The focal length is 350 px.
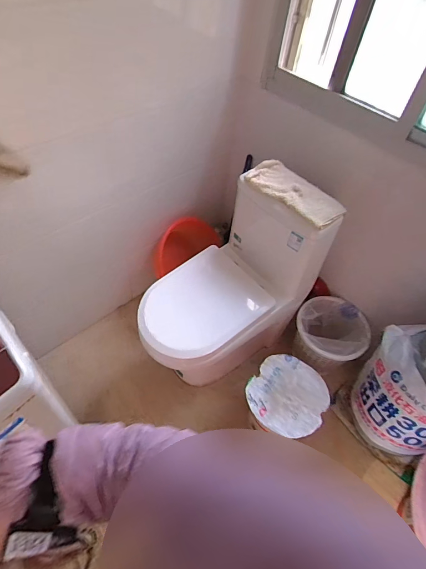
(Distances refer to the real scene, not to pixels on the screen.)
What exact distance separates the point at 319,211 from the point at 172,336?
65.9cm

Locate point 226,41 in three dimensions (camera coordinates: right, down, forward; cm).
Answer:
(4.7, -87.3, 123.9)

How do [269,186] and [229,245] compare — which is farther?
[229,245]

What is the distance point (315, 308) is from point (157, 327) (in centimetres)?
59.7

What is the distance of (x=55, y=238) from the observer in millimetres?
1496

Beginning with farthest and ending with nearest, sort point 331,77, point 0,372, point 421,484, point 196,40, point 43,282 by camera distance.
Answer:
point 43,282 > point 196,40 > point 331,77 > point 421,484 > point 0,372

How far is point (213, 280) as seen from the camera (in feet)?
4.124

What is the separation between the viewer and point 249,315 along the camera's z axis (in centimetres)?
123.3

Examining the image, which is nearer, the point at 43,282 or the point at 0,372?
the point at 0,372

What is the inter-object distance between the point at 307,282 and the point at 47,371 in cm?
113.1

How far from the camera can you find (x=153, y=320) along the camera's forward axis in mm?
1254

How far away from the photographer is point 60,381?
1454 millimetres

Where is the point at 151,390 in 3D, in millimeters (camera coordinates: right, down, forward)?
(-253, 433, 1424)

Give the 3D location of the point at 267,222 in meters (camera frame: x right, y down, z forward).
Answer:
(0.181, -0.206, 1.153)

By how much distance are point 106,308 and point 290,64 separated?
1.227 m

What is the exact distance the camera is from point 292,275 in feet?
3.989

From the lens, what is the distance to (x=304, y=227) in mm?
1043

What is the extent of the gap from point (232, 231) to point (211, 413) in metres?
0.729

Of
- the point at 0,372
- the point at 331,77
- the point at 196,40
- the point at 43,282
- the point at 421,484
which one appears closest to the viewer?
the point at 0,372

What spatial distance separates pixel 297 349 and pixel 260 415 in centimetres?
43.1

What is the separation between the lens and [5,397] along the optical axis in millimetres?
572

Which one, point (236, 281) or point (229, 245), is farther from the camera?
point (229, 245)

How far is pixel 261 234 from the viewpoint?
3.995ft
